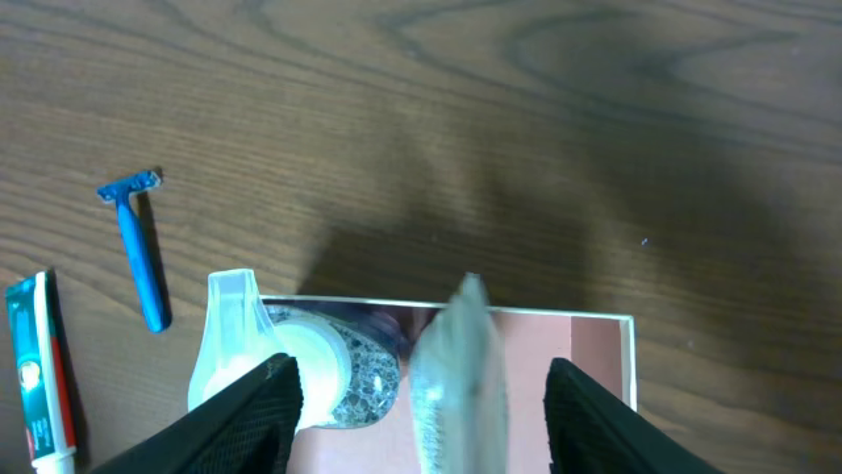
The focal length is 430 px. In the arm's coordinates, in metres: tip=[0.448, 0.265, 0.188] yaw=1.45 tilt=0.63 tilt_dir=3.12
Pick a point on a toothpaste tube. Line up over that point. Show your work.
Toothpaste tube: at (50, 436)
Going straight down, the gripper lands at: (438, 345)
Gap right in the picture ≈ -0.248 m
Gap up in the picture ≈ -0.060 m
Picture right, in the arm's axes = (cos(yaw), sin(yaw)) = (cos(1.45), sin(1.45)) = (0.121, 0.993)
Picture up, in the arm's axes = (-sin(yaw), cos(yaw)) = (-0.993, 0.121)
Move = gap right × picture right + gap up × picture up = -0.248 × (0.121, 0.993) + (-0.060) × (-0.993, 0.121) = (0.030, -0.254) m
New position = tip + move = (0.448, 0.265) + (0.030, -0.254) = (0.478, 0.011) m
Distance to move = √(0.030² + (-0.254)²) = 0.256 m
Lined up already (within 0.02 m)? 0.256 ≥ 0.02, so no
